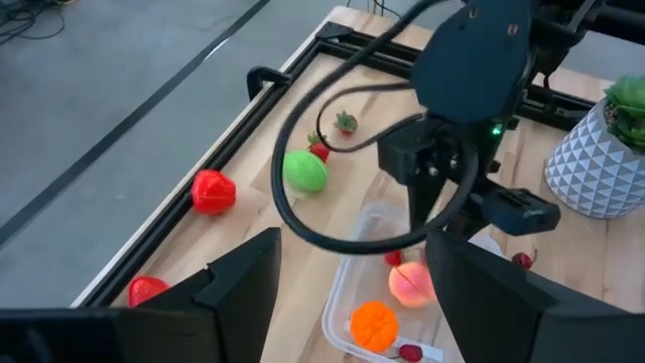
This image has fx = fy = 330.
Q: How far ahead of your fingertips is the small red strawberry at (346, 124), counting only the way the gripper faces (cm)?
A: Roughly 44.4 centimeters ahead of the tips.
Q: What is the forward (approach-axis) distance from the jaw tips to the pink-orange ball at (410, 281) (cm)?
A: Still 21.3 centimeters.
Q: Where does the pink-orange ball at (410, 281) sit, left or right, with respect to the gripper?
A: I'm going with right.
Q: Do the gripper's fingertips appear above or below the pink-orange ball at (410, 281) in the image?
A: In the image, the gripper's fingertips are above the pink-orange ball at (410, 281).
